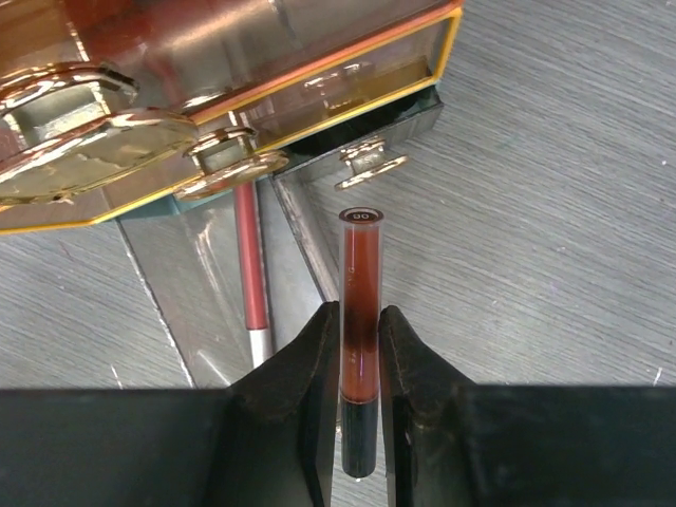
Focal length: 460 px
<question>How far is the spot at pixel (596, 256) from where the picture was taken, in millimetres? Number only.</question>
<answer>250</answer>
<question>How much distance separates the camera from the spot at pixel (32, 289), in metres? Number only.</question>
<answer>0.303</answer>
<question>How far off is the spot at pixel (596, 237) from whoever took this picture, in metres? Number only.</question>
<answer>0.249</answer>
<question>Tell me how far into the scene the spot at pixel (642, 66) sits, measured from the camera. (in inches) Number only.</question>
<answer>9.2</answer>
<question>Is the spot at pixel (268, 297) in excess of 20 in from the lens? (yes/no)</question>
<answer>no</answer>
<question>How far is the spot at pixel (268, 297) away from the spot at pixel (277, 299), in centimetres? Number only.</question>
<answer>0.5</answer>
